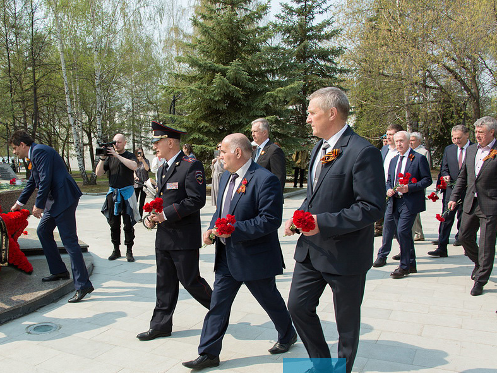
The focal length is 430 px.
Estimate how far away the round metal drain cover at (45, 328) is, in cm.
447.9
